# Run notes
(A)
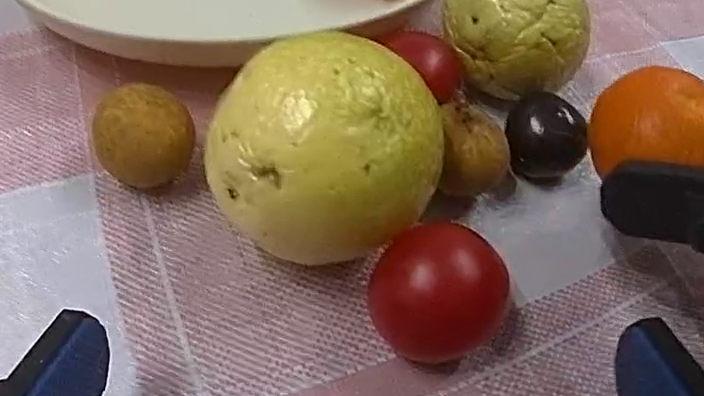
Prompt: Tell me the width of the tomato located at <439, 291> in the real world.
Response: Close to 0.031m.

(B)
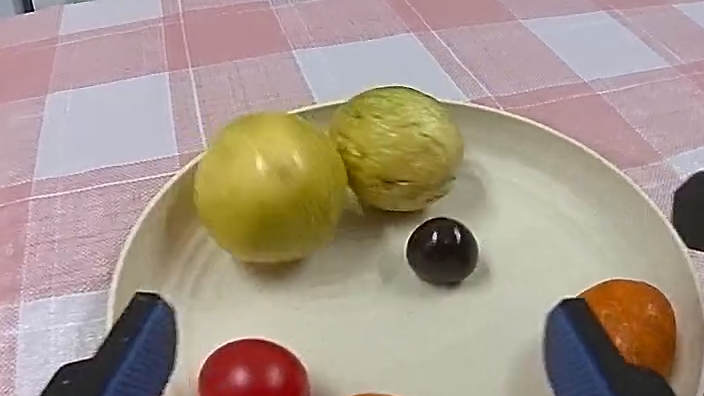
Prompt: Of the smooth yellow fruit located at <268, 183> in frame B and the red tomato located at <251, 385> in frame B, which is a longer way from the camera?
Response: I think the smooth yellow fruit.

